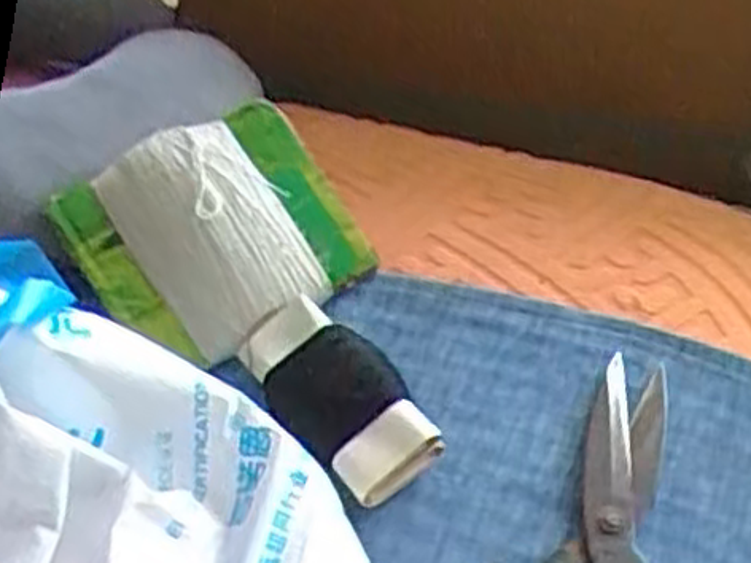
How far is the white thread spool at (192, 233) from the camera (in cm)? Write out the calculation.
Endpoints: (99, 302), (319, 168)
Actual size ≈ 13.5 cm
Size in the image = sqrt((319 - 99)^2 + (302 - 168)^2) = 258 px
Focal length ≈ 1070 px
Distance = focal length * actual size / size in the image = 1070 * 13.5 / 258 = 56.0 cm
